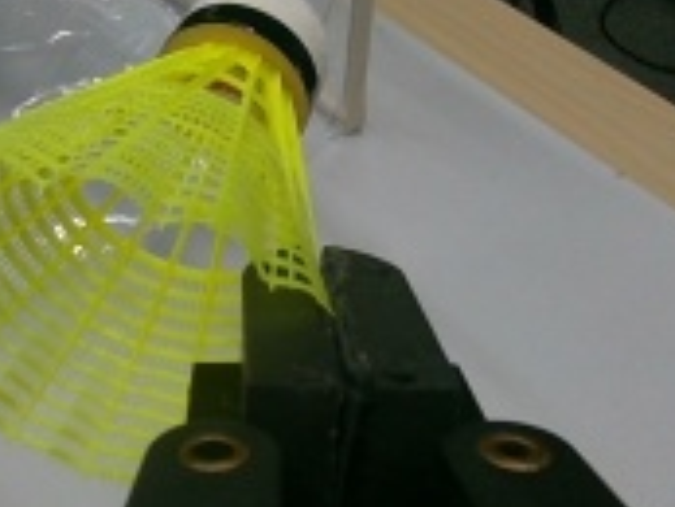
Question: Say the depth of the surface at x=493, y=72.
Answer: roughly 0.474 m

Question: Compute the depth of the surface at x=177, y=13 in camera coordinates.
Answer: roughly 0.431 m

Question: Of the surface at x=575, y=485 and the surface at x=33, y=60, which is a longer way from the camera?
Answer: the surface at x=33, y=60

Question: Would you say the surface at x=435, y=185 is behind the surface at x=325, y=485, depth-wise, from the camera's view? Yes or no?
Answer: yes

